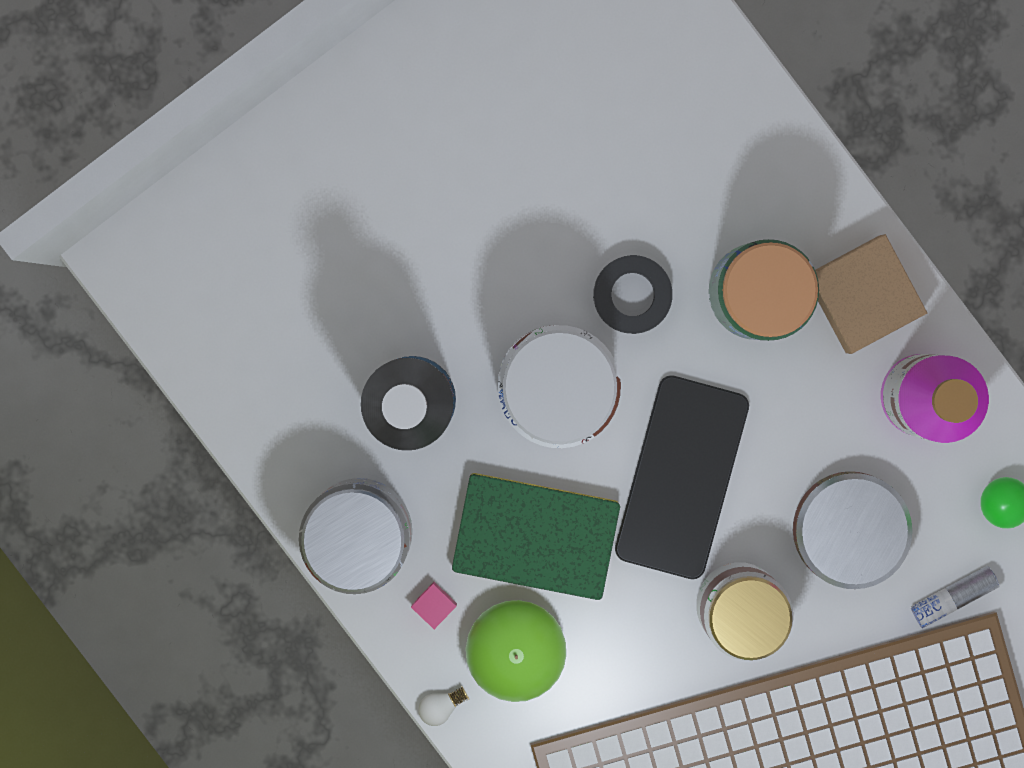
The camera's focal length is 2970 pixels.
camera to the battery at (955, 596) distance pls 2.2 m
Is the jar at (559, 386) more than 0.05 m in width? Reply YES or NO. YES
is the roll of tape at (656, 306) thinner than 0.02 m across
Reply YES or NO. NO
